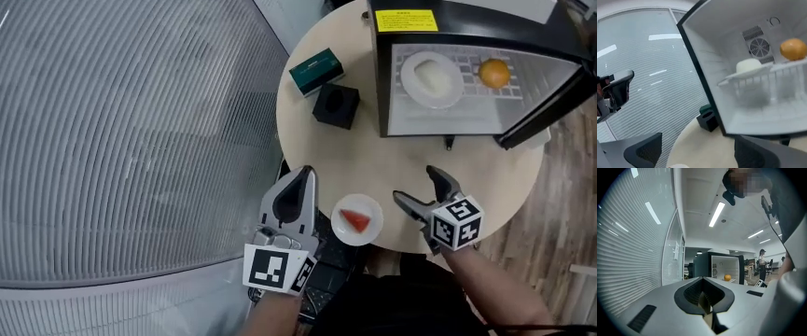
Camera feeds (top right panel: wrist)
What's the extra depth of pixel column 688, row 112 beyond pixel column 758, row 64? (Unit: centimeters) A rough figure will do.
58 cm farther.
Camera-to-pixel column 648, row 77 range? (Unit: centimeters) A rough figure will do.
Somewhere near 62 cm.
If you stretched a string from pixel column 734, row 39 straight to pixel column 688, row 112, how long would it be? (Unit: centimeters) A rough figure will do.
Looks like 75 cm.
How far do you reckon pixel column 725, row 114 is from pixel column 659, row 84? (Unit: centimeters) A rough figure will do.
Around 66 cm, point to point.
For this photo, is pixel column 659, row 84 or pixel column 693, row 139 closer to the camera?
pixel column 693, row 139
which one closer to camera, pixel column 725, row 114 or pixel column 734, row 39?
Going with pixel column 725, row 114.
